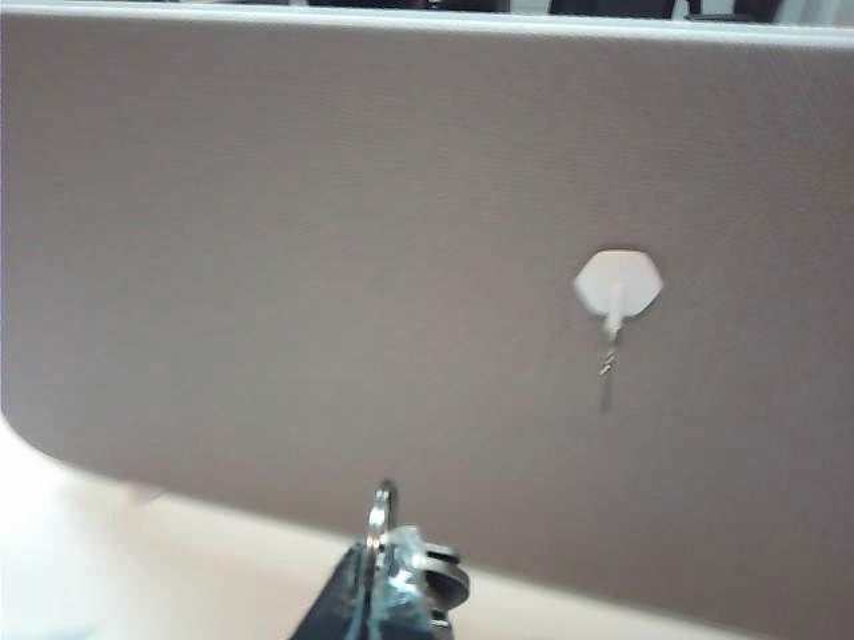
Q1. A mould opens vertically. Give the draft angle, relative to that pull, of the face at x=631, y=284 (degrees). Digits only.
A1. 3

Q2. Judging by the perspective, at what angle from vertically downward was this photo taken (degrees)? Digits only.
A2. 53

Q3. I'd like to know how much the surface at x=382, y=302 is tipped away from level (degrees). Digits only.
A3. 89

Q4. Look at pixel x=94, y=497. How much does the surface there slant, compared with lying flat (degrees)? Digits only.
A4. 0

